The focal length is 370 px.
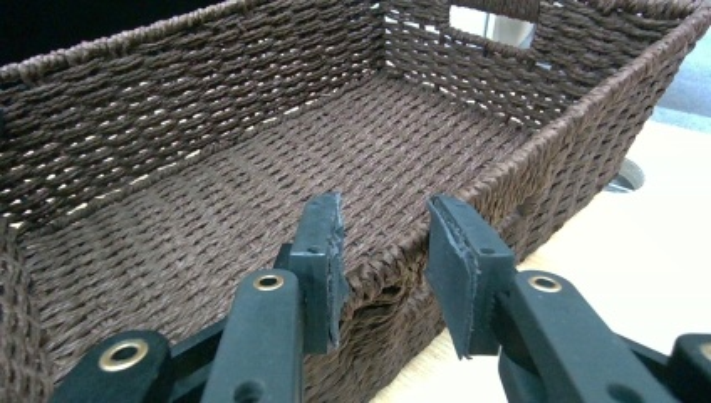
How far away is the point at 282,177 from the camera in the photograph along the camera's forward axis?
0.297 meters

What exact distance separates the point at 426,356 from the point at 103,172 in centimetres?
26.9

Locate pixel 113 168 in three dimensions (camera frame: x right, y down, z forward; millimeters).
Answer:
(-188, -25, 282)

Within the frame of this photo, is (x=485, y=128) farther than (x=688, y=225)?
Yes

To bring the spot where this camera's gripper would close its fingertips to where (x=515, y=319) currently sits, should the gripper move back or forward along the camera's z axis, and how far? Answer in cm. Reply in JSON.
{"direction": "back", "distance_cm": 4.6}

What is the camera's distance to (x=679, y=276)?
0.218 metres

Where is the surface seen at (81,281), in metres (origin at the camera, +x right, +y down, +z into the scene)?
(-0.181, 0.053, 0.239)

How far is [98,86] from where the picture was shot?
10.01 inches

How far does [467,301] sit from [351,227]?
18.1cm

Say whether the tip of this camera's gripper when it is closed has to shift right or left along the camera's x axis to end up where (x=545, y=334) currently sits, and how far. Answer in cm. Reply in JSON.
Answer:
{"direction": "right", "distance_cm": 2.1}

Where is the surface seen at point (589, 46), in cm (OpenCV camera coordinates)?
(17.0, -11.2, 26.2)

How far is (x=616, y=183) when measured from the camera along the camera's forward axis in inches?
10.81

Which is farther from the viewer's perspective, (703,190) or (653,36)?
(703,190)

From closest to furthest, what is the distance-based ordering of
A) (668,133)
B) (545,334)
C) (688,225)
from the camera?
(545,334), (688,225), (668,133)

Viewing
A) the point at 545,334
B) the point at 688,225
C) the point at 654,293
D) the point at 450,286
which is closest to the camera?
the point at 545,334

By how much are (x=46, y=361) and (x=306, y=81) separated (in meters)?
0.285

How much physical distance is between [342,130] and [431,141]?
8.2 cm

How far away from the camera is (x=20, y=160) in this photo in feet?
0.805

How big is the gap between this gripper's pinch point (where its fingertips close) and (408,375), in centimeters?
12.0

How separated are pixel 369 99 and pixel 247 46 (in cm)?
12.6

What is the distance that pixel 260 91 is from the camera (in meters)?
0.332

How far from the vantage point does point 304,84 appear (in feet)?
1.168

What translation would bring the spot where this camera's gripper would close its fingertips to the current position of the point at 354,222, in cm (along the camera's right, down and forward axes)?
(-0.9, 0.9, 14.7)

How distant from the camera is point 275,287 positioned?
68mm

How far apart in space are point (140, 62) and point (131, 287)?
16.0cm

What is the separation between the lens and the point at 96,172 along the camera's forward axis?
275 millimetres

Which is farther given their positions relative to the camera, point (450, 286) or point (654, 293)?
point (654, 293)
